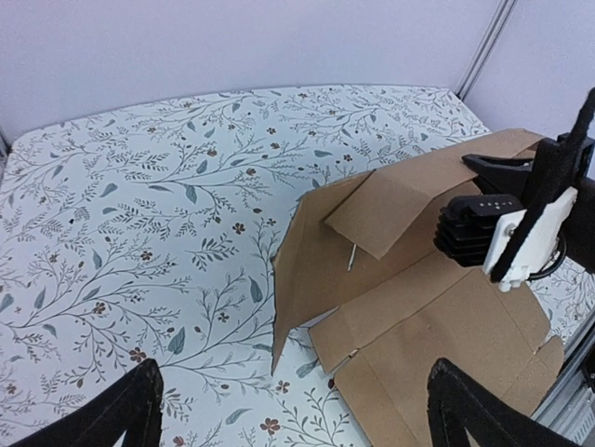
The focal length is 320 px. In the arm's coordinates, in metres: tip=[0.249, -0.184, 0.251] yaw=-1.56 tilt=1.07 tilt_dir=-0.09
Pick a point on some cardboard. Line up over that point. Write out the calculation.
Cardboard: at (412, 309)
Spot straight below the gripper: (251, 406)
Error right in the picture: about 0.201 m
Error up in the picture: about 0.119 m
Picture right, in the arm's axes = (cos(yaw), sin(yaw)) = (cos(-1.56), sin(-1.56)) = (0.011, -1.000)
Picture up, in the arm's axes = (-sin(yaw), cos(yaw)) = (1.000, 0.011)
Move = error right * picture right + error up * picture up = 0.201 * (0.011, -1.000) + 0.119 * (1.000, 0.011) = (0.121, -0.200) m
Target = tip + move = (0.249, -0.184) + (0.121, -0.200) = (0.370, -0.384) m
Length of the move = sqrt(0.121^2 + (-0.200)^2) = 0.234 m
Lined up before moving (within 0.02 m)? 0.234 >= 0.02, so no
